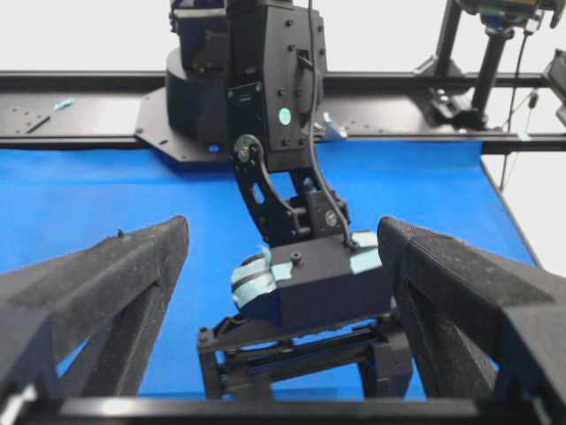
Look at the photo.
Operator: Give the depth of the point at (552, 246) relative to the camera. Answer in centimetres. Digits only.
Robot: 57.6
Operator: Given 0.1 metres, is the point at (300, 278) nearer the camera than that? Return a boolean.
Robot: False
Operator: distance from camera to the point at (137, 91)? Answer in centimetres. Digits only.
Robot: 79.3
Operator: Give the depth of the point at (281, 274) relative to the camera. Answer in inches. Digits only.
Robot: 10.9
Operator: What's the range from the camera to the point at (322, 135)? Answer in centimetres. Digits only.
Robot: 69.1
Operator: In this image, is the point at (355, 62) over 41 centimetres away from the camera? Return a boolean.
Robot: True
